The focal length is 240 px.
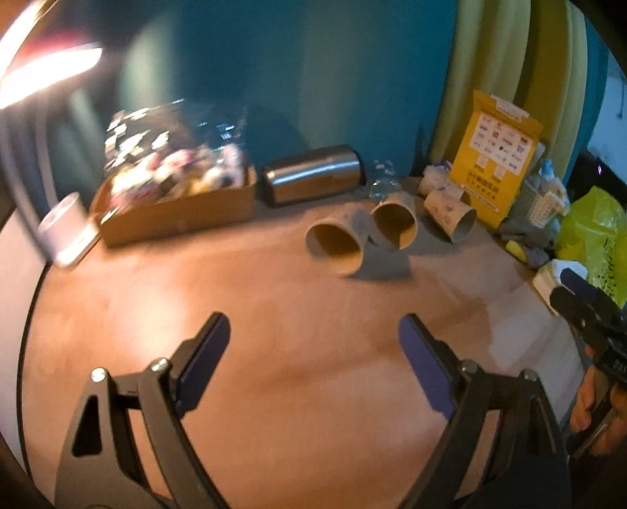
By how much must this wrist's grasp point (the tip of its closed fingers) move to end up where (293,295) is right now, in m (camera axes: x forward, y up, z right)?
(0.137, -0.010, -0.021)

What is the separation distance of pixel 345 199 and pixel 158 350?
1.212ft

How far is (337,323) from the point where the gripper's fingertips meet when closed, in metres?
0.126

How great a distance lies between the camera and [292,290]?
0.273 meters

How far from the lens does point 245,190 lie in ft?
1.003

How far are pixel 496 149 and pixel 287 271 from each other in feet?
1.458

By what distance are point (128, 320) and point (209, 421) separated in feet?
0.487

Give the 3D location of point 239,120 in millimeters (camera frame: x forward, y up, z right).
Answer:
(336, 220, -119)

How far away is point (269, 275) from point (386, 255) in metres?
0.164

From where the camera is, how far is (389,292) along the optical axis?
285 mm

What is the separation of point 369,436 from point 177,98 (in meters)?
0.480

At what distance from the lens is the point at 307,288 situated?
0.908 ft

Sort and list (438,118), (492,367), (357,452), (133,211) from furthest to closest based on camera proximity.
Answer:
(438,118) > (133,211) > (492,367) > (357,452)

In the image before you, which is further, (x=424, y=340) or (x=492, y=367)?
(x=492, y=367)

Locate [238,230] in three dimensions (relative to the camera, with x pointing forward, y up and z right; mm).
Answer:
(333, 36, -106)

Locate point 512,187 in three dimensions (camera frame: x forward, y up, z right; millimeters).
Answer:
(324, 129, 379)

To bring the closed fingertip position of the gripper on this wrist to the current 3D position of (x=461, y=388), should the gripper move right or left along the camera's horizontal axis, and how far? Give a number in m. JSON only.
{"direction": "right", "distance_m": 0.052}

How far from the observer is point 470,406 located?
0.165 ft

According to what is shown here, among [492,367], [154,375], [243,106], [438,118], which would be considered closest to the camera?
[154,375]

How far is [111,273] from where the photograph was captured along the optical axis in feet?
0.806

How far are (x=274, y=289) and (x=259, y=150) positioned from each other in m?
0.263

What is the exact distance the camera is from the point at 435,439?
0.158 m

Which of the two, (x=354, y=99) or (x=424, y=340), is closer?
(x=424, y=340)

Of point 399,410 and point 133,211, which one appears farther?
point 133,211

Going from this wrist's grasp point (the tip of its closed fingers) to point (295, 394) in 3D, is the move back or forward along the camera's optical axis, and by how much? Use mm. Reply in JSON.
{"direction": "forward", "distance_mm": 60}

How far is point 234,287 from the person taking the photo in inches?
10.45

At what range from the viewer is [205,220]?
31.6 cm
